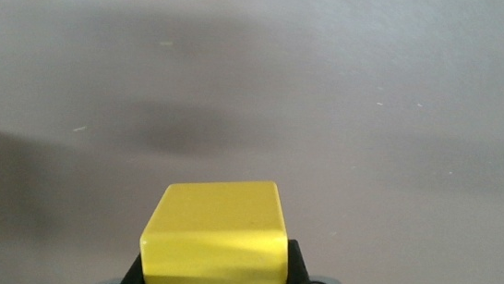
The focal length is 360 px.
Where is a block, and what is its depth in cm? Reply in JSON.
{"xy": [215, 240], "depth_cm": 11.7}
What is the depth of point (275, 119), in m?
0.350
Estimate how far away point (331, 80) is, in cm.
33.5
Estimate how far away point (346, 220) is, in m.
0.372
